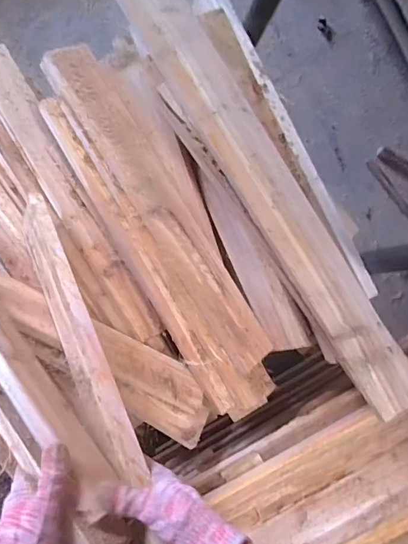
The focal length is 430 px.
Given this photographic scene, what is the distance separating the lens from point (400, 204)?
1.128 metres

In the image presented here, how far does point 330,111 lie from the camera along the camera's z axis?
3.828 ft

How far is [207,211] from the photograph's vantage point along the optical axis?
0.625 metres

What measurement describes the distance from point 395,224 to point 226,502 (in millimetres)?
841

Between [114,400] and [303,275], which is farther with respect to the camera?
[303,275]

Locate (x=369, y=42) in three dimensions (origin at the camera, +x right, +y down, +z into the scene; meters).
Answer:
(0.391, -0.545, 1.152)

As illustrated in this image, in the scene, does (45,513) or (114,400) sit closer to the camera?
(45,513)

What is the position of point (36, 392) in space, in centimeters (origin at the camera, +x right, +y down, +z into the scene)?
(-18.0, 12.9, 42.7)

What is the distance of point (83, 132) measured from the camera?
0.573m

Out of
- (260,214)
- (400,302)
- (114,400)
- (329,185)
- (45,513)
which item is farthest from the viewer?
(329,185)

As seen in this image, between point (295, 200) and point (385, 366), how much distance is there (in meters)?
0.233

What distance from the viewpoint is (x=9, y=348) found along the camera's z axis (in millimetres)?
454

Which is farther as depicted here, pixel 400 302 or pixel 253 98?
pixel 400 302

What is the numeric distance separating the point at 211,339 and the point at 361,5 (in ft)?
3.211

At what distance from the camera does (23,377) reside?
431mm

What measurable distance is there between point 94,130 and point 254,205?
22.9cm

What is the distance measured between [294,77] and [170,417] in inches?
36.21

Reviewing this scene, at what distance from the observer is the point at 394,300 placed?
1105 millimetres

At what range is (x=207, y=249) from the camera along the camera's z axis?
60.3 centimetres

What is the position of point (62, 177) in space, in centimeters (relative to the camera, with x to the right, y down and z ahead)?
(-21.0, -13.6, 62.9)

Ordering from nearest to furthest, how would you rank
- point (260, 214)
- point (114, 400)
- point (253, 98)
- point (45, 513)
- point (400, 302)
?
point (45, 513) → point (114, 400) → point (260, 214) → point (253, 98) → point (400, 302)

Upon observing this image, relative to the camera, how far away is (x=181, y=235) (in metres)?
0.583

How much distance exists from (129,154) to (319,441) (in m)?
0.472
